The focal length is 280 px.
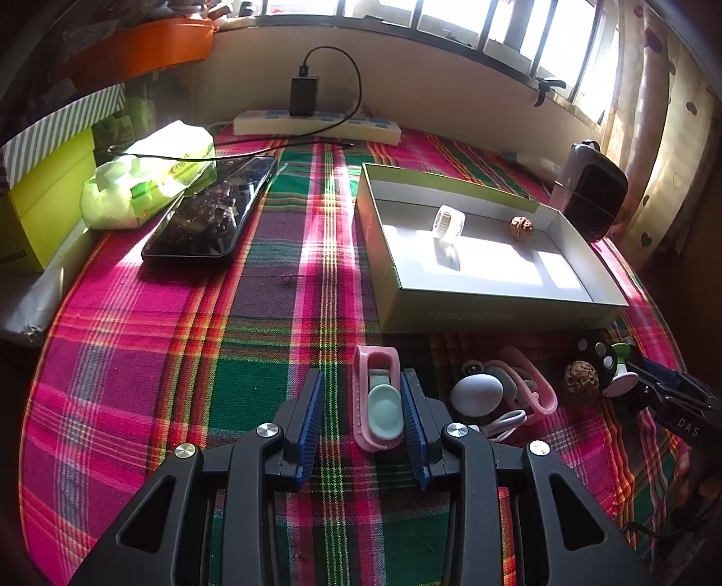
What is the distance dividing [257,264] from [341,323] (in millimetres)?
69

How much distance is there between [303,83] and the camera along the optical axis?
0.300m

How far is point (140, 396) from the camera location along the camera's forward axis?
0.102m

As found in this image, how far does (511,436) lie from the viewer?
122mm

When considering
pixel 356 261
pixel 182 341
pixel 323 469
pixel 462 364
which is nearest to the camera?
pixel 323 469

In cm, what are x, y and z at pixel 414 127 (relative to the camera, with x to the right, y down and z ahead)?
(10.8, -35.9, 46.8)

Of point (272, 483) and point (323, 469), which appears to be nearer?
point (272, 483)

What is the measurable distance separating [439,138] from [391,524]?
58.6 cm

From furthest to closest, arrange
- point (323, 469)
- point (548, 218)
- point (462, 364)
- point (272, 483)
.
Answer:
1. point (548, 218)
2. point (462, 364)
3. point (323, 469)
4. point (272, 483)

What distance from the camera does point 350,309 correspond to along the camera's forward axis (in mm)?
158

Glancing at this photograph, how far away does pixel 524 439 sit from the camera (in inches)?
4.79

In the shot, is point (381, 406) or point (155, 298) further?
point (155, 298)

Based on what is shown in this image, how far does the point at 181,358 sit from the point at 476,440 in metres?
0.137

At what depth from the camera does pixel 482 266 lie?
206 mm

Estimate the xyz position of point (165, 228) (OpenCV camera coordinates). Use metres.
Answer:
(-0.144, -0.058, 0.163)

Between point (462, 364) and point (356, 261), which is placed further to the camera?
point (356, 261)

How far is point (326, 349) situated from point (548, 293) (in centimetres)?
19.7

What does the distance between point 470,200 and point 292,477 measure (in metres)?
0.267

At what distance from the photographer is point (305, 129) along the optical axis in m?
0.340

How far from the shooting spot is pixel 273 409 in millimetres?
116

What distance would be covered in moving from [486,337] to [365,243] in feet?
0.343

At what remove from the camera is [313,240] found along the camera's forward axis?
0.636 ft

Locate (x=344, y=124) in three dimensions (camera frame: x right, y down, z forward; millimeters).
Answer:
(-24, -264, 341)
